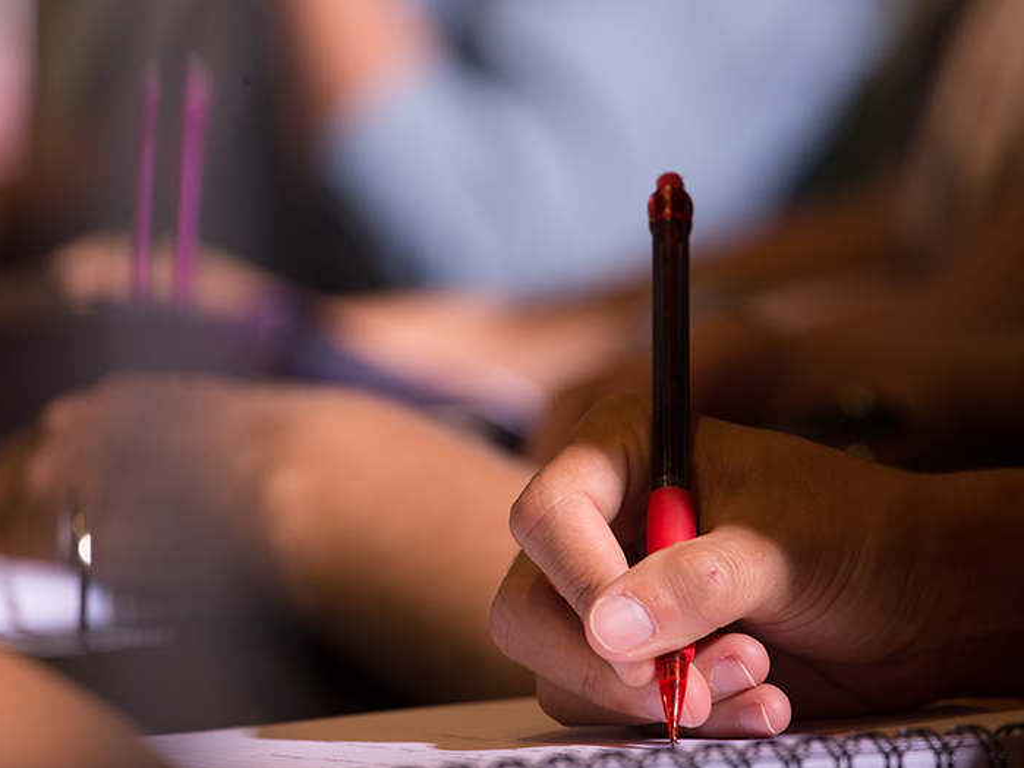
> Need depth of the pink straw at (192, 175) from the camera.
64.9 centimeters from the camera.
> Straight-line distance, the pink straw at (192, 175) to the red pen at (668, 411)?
That's roughly 33.8 centimeters.
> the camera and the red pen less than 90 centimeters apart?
Yes.
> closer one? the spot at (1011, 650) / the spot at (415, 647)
That would be the spot at (1011, 650).
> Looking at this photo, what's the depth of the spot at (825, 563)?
Roughly 35.6 centimeters from the viewpoint.
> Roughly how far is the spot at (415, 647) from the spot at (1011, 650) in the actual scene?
Roughly 19.6 centimeters.
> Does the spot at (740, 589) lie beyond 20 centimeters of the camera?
Yes.
